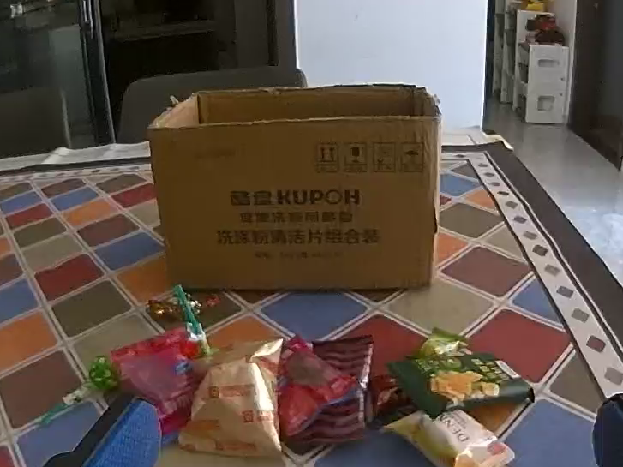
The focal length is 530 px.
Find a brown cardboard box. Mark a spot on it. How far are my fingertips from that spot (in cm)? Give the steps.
Where the fingertips would meet: at (381, 385), depth ≈ 12.9 cm
Brown cardboard box: at (277, 188), depth ≈ 40.1 cm
Forward = object depth − fingertip depth = 40.1 − 12.9 = 27.2 cm
Right of the fingertips ≈ -7.8 cm
Down from the fingertips ≈ -7.6 cm
Total distance = √(forward² + right² + down²) = √(27.2² + (-7.8)² + (-7.6)²) = 29.3 cm
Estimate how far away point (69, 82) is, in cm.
166.4
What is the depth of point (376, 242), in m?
0.425
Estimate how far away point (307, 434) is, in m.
0.300
